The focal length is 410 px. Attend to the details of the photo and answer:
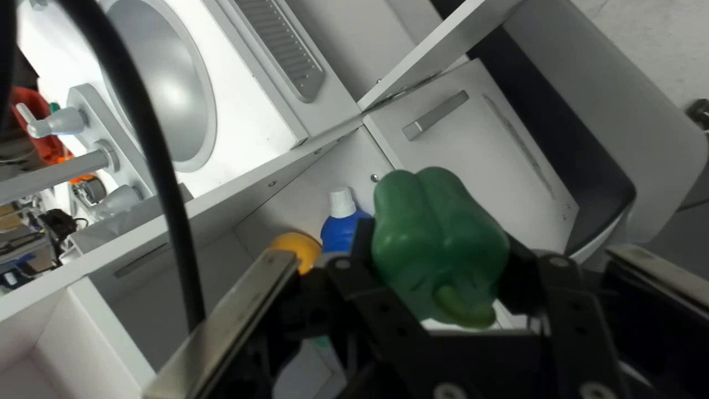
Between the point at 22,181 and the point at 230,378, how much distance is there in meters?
0.411

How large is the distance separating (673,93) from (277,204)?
903 millimetres

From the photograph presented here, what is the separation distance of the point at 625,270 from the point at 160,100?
39.6cm

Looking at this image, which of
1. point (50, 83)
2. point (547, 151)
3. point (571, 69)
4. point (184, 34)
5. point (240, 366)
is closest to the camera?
point (240, 366)

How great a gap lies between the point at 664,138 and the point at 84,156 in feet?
1.819

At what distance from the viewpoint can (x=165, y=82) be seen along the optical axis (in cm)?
37.9

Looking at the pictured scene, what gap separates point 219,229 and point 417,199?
0.306 m

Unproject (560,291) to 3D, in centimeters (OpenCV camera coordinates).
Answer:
(5.1, 2.3, 10.2)

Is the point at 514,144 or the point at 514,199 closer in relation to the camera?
the point at 514,199

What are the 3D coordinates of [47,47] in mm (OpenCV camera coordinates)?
(-335, -167, 444)

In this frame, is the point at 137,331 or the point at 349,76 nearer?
the point at 137,331

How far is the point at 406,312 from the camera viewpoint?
0.306ft

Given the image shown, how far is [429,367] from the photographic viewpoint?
0.243 feet

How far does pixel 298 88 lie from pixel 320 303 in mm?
225

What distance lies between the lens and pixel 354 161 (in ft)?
1.225

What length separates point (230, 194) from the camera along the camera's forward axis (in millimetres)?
253

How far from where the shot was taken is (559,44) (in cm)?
37.1

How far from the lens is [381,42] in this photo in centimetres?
50.9

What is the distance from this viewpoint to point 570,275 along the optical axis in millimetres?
118

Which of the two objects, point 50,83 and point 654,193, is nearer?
point 654,193

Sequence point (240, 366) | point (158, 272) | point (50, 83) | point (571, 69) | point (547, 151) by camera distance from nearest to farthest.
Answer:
point (240, 366)
point (571, 69)
point (158, 272)
point (50, 83)
point (547, 151)

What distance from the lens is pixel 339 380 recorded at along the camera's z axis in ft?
1.744

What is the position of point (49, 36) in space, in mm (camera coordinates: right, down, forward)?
(-324, -174, 432)
